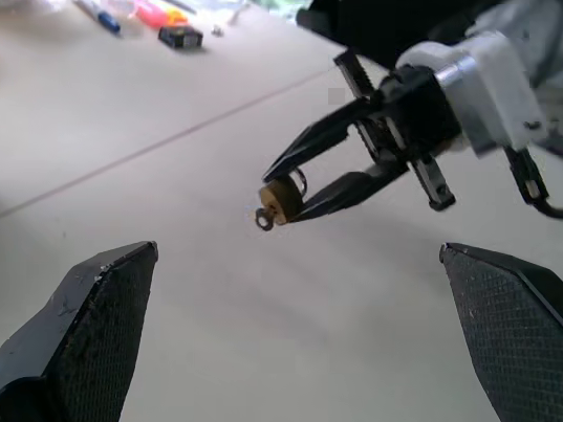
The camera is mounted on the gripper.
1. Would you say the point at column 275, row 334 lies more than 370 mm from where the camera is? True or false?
false
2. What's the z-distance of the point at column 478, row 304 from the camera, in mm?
87 mm
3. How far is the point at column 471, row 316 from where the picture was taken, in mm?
90 mm
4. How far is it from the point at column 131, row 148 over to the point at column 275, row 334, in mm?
186 mm
